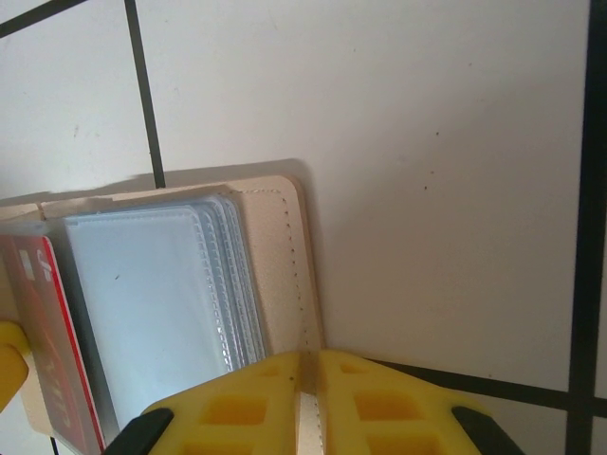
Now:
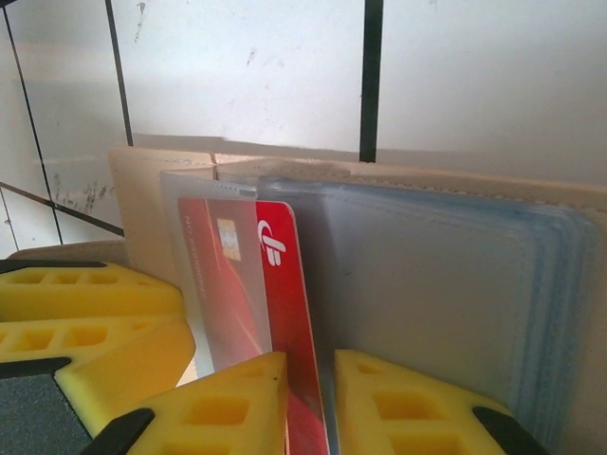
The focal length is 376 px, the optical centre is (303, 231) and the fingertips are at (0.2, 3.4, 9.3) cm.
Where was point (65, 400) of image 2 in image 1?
out of view
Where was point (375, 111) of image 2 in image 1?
[159, 160]
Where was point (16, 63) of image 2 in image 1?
out of view
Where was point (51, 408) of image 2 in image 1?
out of view
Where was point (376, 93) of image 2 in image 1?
[158, 150]
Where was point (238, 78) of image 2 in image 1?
[69, 148]
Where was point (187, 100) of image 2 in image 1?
[35, 168]
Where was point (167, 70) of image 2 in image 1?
[16, 146]
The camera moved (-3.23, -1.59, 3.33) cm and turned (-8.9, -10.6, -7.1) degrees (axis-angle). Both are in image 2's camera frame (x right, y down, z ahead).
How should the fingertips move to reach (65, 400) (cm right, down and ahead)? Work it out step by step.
In image 1: out of view, so can't triangulate
Estimated depth ≈ 8.8 cm
Right of the camera = (x - centre x) * depth / focal length = (65 - 303) * 8.8 / 376 = -5.6 cm
Down from the camera = (y - centre y) * depth / focal length = (400 - 231) * 8.8 / 376 = 4.0 cm
Offset = (right, down, depth) - fingertips = (-5.6, 4.0, 8.8) - (0.2, 3.4, 9.3) = (-5.8, 0.6, -0.5) cm
Between the fingers? no
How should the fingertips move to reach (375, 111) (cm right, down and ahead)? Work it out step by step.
In image 1: (159, 160)
Lens distortion: small
With the camera's turn undone = (159, 160) rotated by (8.9, 10.6, 7.1) degrees = (243, 89)
Shift in x = 243 - 375 = -132 px
Pixels from centre = 243 - 303 = -60 px
Depth = (focal length * move right - pixels from centre * move ahead) / shift = (376 * (-3.23) - (-60) * 3.33) / (-132) = (-1214.48 - (-199.8)) / (-132) = -1014.68 / (-132) = 7.7 cm
Right of the camera = (x - centre x) * depth / focal length = (375 - 303) * 7.7 / 376 = 1.5 cm
Down from the camera = (y - centre y) * depth / focal length = (111 - 231) * 7.7 / 376 = -2.5 cm
Offset = (right, down, depth) - fingertips = (1.5, -2.5, 7.7) - (0.2, 3.4, 9.3) = (1.3, -5.9, -1.6) cm
Between the fingers? no
